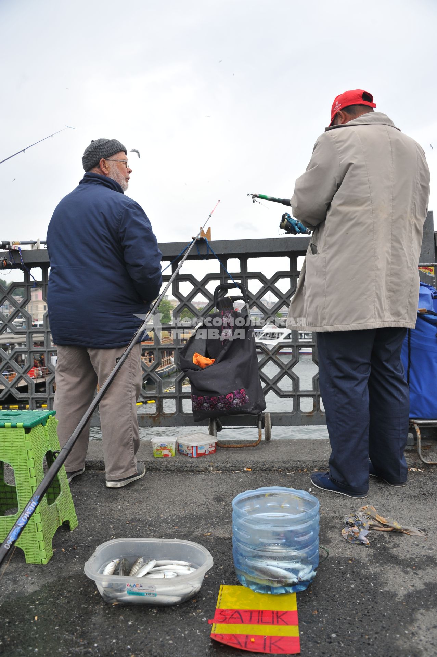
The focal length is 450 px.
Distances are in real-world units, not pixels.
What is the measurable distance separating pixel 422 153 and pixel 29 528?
2407 mm

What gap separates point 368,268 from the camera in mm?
2059

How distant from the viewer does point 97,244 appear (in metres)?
2.38

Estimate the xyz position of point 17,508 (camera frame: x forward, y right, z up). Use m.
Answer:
(2.00, -0.89, -0.80)

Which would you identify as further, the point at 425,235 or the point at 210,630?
the point at 425,235

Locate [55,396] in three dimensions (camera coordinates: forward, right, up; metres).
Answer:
(2.45, -0.89, -0.37)

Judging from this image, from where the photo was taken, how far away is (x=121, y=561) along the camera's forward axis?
1.50m

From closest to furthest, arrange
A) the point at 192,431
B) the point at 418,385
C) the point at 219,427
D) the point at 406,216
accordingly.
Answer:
1. the point at 406,216
2. the point at 418,385
3. the point at 219,427
4. the point at 192,431

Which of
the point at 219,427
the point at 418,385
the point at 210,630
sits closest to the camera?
the point at 210,630

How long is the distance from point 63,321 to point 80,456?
0.78 meters

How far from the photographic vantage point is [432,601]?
135 centimetres

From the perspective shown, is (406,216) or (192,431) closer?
(406,216)

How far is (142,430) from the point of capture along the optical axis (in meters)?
3.79

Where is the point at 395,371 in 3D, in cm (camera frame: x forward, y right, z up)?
(224, 88, -22)

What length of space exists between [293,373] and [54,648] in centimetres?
231

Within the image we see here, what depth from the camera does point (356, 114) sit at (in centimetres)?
225

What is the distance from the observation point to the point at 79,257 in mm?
2396

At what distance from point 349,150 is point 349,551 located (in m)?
1.70

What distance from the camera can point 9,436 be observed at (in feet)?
5.70

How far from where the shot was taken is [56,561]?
1.67 metres

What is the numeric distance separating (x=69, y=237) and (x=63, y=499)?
1.33 m

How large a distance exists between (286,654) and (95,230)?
2.01 m

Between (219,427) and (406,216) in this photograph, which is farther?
(219,427)
